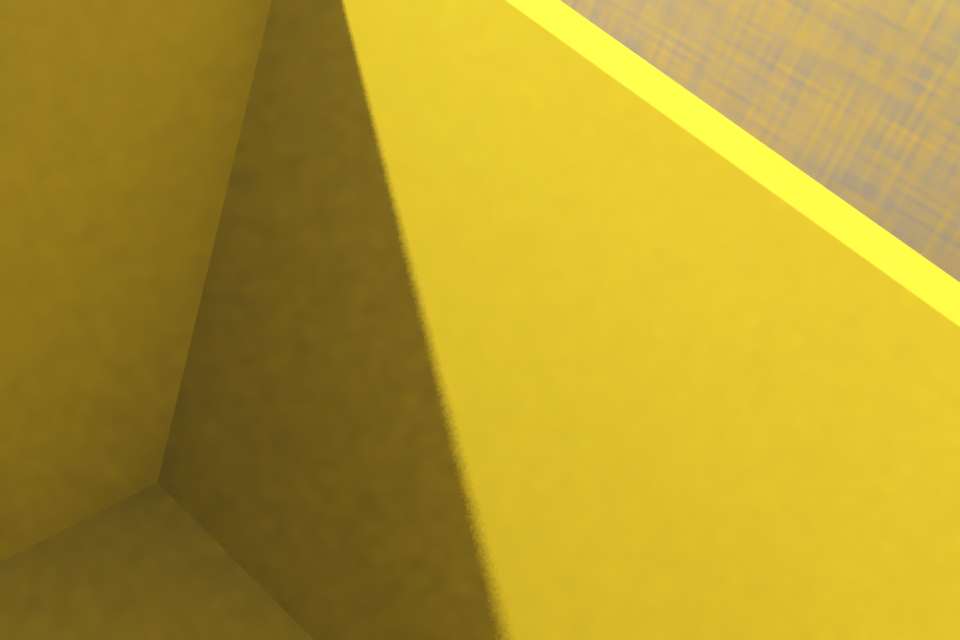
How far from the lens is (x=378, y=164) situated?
11.59 inches

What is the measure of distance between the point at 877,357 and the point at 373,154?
0.105 meters

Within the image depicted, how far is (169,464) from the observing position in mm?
376

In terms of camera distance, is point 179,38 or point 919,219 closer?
point 179,38

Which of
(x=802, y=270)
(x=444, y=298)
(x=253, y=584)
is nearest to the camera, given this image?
(x=802, y=270)

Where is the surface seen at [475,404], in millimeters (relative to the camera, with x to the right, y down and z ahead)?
(-1, 16, 299)

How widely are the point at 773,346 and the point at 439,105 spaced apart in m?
0.075

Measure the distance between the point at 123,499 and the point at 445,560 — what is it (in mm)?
96

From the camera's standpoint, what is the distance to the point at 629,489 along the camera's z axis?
0.280 meters

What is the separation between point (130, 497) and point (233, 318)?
6.4 centimetres

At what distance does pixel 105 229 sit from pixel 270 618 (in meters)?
0.107

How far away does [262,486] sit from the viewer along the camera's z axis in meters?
0.354

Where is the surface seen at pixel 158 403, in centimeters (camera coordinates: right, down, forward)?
(-7.4, 1.9, 36.0)

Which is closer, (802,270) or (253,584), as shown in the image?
(802,270)

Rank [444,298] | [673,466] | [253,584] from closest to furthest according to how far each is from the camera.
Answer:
[673,466] < [444,298] < [253,584]

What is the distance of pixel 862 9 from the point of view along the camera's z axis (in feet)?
2.213

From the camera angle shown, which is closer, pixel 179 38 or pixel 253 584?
pixel 179 38

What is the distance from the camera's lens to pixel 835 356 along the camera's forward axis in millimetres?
242

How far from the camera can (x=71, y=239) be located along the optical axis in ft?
0.980

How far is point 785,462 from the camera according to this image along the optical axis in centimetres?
25.5

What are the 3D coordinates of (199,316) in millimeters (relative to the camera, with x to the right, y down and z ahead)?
(-63, -1, 348)

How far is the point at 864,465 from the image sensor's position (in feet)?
0.804
